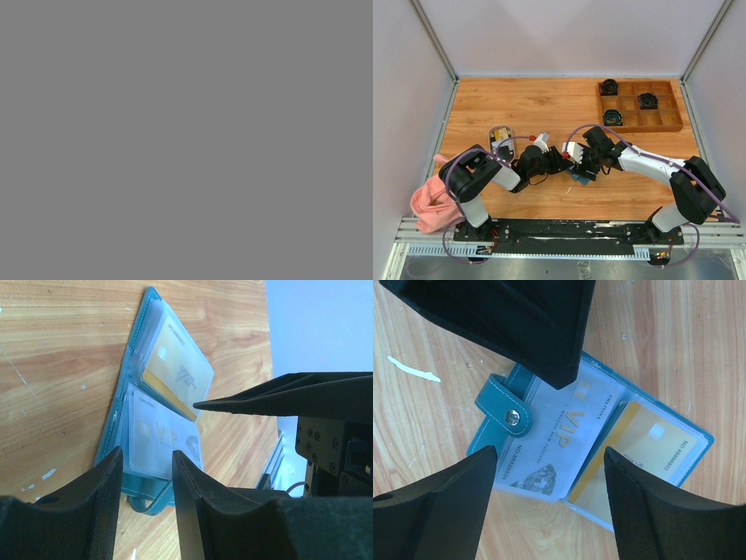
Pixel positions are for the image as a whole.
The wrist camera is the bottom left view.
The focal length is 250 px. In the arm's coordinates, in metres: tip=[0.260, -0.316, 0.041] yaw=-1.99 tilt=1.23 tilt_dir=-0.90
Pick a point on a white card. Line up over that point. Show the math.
White card: at (161, 438)
Going straight down, the gripper lands at: (130, 453)
Gap right in the image ≈ 0.035 m
Gap up in the image ≈ 0.011 m
Image right, in the arm's axes = (cos(yaw), sin(yaw)) = (cos(-1.99), sin(-1.99)) = (-0.407, -0.913)
Image up, in the arm's axes = (-sin(yaw), cos(yaw)) = (0.913, -0.407)
Move = gap right · image right + gap up · image up = 0.035 · (-0.407, -0.913) + 0.011 · (0.913, -0.407) = (-0.004, -0.036) m
Target = tip + move = (0.260, -0.316) + (-0.004, -0.036) = (0.256, -0.352) m
Distance to move = √((-0.004)² + (-0.036)²) = 0.036 m
Lined up before the move (within 0.02 m)? 0.036 ≥ 0.02, so no
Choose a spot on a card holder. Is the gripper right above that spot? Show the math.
Card holder: at (123, 404)
Going straight down, the gripper lands at: (130, 453)
Gap right in the image ≈ 0.000 m
Gap up in the image ≈ 0.032 m
Image right, in the arm's axes = (cos(yaw), sin(yaw)) = (cos(-1.99), sin(-1.99)) = (-0.407, -0.913)
Image up, in the arm's axes = (-sin(yaw), cos(yaw)) = (0.913, -0.407)
Move = gap right · image right + gap up · image up = 0.000 · (-0.407, -0.913) + 0.032 · (0.913, -0.407) = (0.029, -0.013) m
Target = tip + move = (0.260, -0.316) + (0.029, -0.013) = (0.289, -0.329) m
Distance to move = √(0.029² + (-0.013)²) = 0.032 m
Lined up (within 0.02 m)? 0.032 ≥ 0.02, so no
